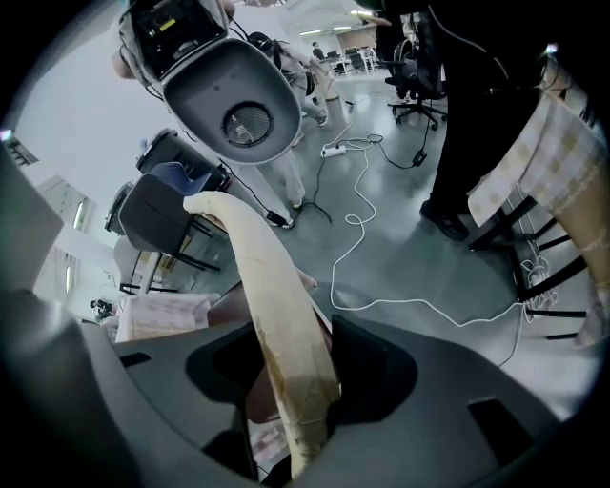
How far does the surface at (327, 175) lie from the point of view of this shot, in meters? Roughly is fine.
Looks like 1.07 m.
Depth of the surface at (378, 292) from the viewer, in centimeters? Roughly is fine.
Looks like 63 cm.
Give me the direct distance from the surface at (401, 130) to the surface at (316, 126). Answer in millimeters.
I get 1042 mm.
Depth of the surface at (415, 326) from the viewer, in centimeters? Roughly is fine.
Depth: 50 cm.
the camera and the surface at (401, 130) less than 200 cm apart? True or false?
True
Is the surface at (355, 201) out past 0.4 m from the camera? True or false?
True
